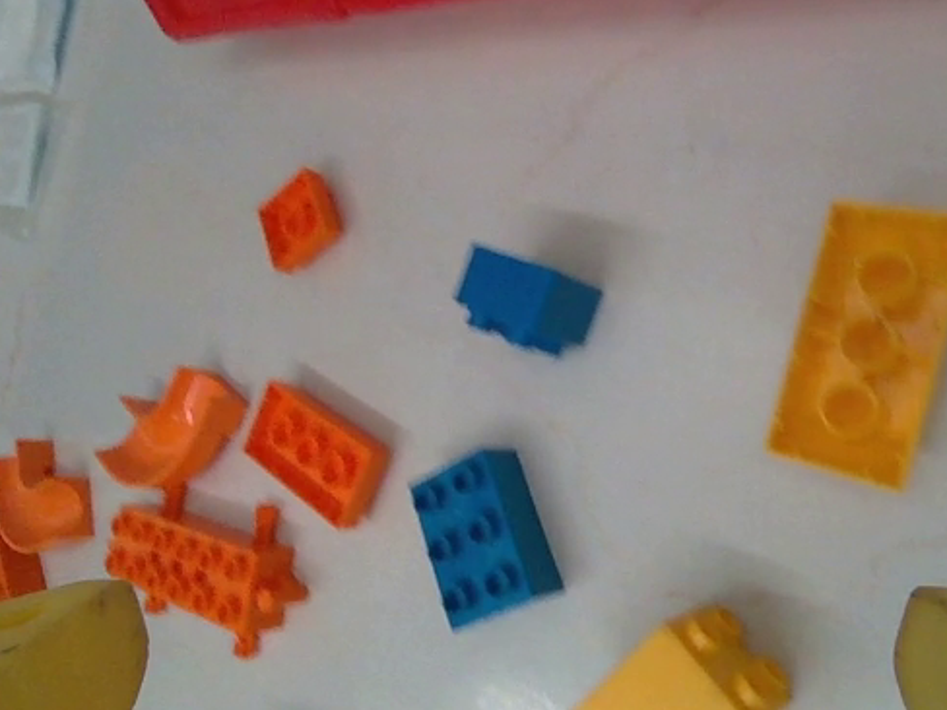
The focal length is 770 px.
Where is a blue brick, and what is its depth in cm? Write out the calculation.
Position in the image: (486, 534)
Edges: (456, 463), (508, 609)
Size in pixels = sqrt((508 - 456)**2 + (609 - 463)**2) = 155 px
Physical size ~ 4.5 cm
Distance = focal length * physical size / size in pixels = 770 * 4.5 / 155 = 22.4 cm
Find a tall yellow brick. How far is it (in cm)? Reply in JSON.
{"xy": [680, 699], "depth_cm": 17.7}
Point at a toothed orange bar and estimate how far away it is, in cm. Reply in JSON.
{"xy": [204, 563], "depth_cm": 29.8}
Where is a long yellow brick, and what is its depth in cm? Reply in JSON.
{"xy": [870, 340], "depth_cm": 17.7}
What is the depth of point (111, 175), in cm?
41.8
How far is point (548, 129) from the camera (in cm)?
26.1
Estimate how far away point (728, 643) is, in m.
0.188
